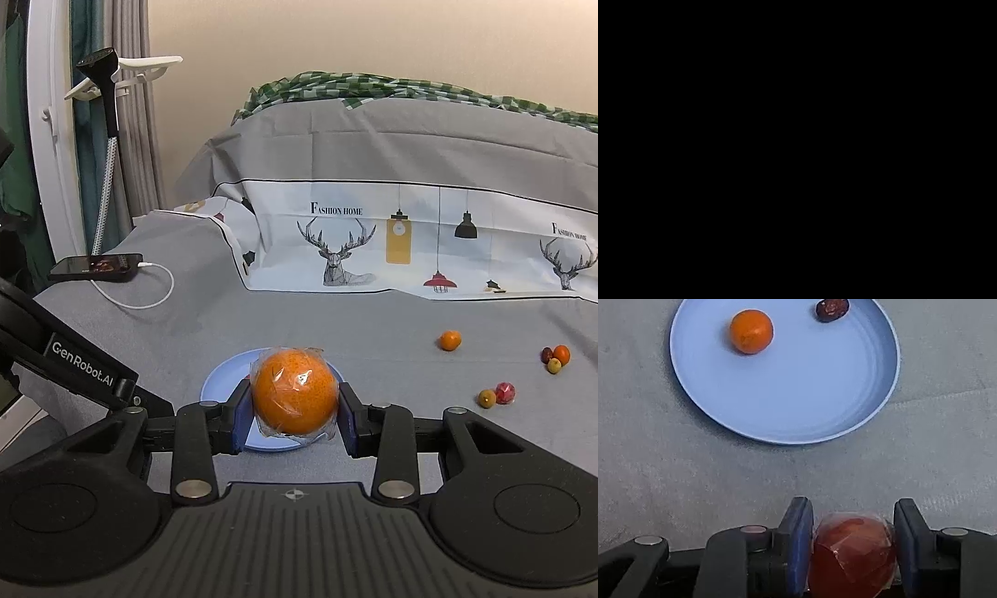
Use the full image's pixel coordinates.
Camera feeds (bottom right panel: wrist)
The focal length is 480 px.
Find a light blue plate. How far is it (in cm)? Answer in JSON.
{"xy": [805, 402], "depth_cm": 40.0}
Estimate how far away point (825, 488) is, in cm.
37.2
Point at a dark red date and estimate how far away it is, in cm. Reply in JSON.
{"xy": [831, 307], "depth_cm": 44.0}
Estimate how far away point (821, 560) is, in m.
0.13
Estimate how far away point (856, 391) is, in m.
0.41
